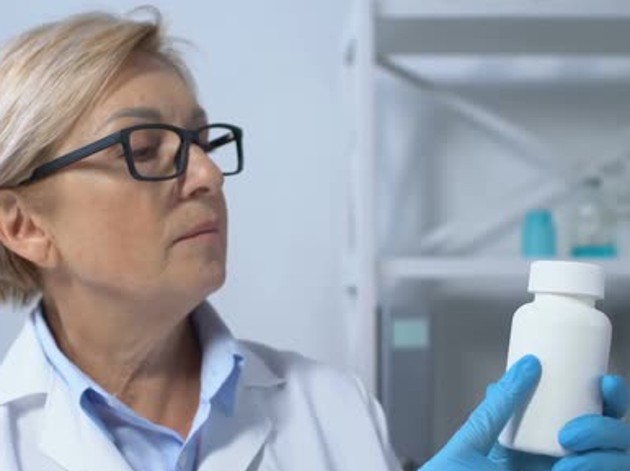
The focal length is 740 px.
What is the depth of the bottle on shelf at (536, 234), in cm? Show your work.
Edges: (539, 208), (539, 259)
Physical size ≈ 9.4 cm
Size in pixels = 259 − 208 = 51 px
Depth = focal length × physical size ÷ size in pixels = 740 × 9.4 ÷ 51 = 136.4 cm
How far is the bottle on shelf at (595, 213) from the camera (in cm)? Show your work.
Edges: (589, 178), (593, 258)
Physical size ≈ 15.4 cm
Size in pixels = √((593 − 589)² + (258 − 178)²) = 80 px
Depth = focal length × physical size ÷ size in pixels = 740 × 15.4 ÷ 80 = 142.4 cm
